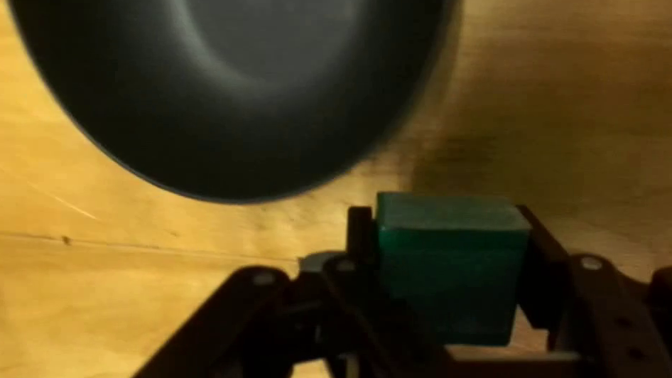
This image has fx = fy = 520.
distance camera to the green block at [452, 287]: 0.142 m
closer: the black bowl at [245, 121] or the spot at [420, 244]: the spot at [420, 244]
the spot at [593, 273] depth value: 0.120 m
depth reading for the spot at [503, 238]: 0.138 m
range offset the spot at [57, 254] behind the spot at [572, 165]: 0.098 m
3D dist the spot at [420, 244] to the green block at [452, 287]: 0.016 m
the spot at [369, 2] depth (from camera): 0.230 m
